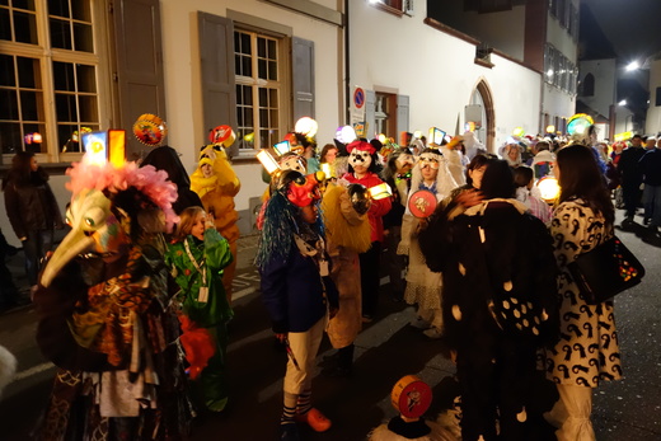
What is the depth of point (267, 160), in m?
3.120
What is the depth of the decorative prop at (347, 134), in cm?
620.0
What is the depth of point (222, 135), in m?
5.200
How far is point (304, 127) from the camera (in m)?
5.430
